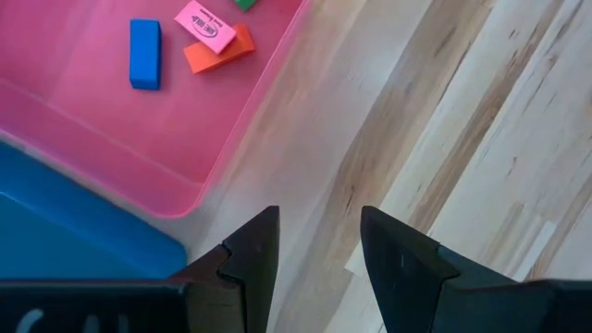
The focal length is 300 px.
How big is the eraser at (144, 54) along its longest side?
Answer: roughly 5.0 cm
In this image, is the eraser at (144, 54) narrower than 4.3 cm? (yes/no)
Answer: yes
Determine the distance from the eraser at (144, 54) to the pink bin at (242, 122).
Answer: roughly 8.6 cm
